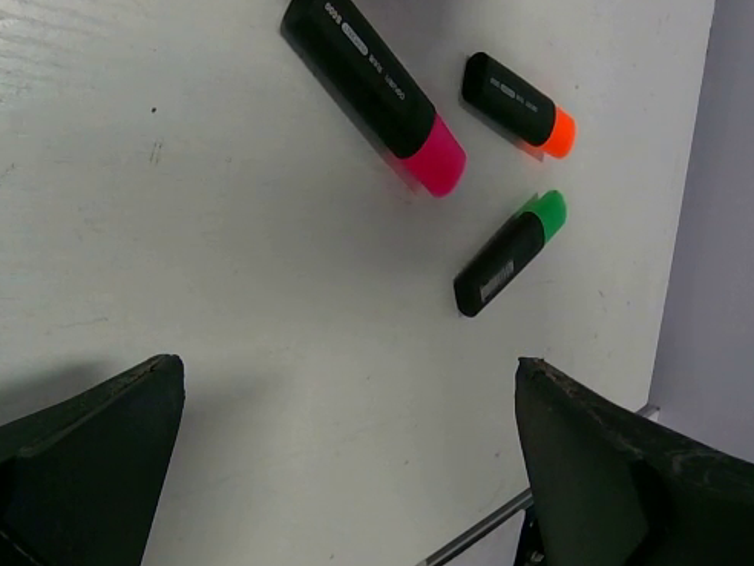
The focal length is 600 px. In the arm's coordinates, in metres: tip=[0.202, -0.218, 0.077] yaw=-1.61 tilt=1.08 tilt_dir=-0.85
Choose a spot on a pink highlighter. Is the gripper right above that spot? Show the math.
Pink highlighter: pixel (328, 29)
Spot straight below the gripper: (184, 328)
Offset right in the picture ≈ 0.052 m
Offset up in the picture ≈ 0.093 m
Picture right, in the arm's axes = (cos(yaw), sin(yaw)) = (cos(-1.61), sin(-1.61)) = (-0.039, -0.999)
Picture up, in the arm's axes = (-sin(yaw), cos(yaw)) = (0.999, -0.039)
Move = offset right × picture right + offset up × picture up = 0.052 × (-0.039, -0.999) + 0.093 × (0.999, -0.039) = (0.091, -0.056) m
Target = tip + move = (0.202, -0.218) + (0.091, -0.056) = (0.293, -0.274) m
Length of the move = √(0.091² + (-0.056)²) = 0.107 m
Lined up (within 0.02 m)? 0.107 ≥ 0.02, so no
